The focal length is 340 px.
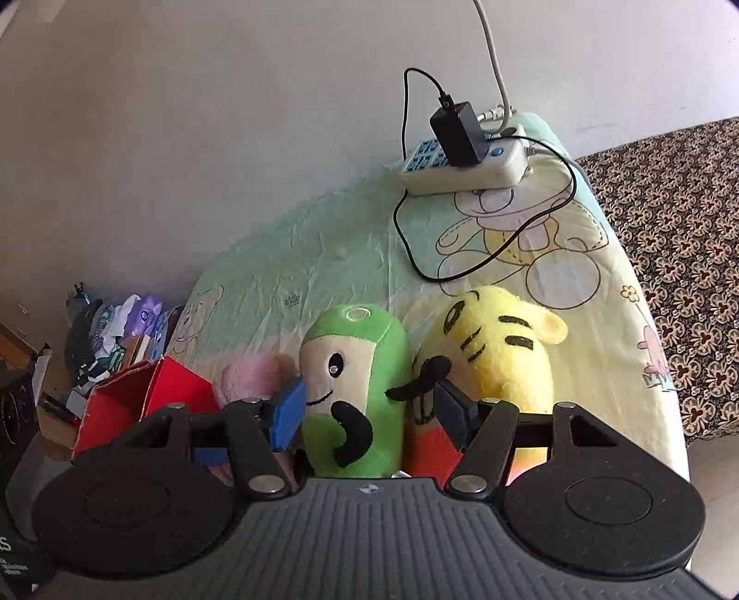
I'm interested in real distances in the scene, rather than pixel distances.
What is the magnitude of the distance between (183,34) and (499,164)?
0.52 metres

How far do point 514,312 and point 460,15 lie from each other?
1.435ft

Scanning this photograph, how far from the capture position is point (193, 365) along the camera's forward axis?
525 millimetres

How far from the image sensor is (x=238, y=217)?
66.6 centimetres

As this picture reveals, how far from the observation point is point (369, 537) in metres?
0.04

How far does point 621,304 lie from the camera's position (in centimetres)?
21.2

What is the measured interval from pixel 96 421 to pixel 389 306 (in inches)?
19.68

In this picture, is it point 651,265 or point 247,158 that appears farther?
point 247,158

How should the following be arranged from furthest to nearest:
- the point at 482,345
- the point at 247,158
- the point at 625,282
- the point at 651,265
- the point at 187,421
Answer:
the point at 247,158, the point at 651,265, the point at 625,282, the point at 482,345, the point at 187,421

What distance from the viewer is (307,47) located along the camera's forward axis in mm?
400

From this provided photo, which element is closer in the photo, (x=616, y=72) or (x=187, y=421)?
(x=187, y=421)

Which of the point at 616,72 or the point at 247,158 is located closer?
the point at 616,72

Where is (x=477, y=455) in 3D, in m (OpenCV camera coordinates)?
(0.023, 0.033, 0.067)

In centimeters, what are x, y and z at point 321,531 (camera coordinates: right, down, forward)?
(-0.8, 3.6, 4.5)

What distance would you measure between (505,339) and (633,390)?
11.8 centimetres

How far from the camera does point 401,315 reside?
33.8 cm

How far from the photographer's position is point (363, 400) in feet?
0.59

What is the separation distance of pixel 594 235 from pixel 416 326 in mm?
187

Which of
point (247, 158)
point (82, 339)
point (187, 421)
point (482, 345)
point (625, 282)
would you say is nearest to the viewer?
point (187, 421)

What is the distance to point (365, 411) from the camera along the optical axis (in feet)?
0.58

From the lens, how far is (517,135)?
1.110ft

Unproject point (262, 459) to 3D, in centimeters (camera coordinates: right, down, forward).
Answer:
(-2.3, 3.3, 6.4)

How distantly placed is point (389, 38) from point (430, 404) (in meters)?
0.47
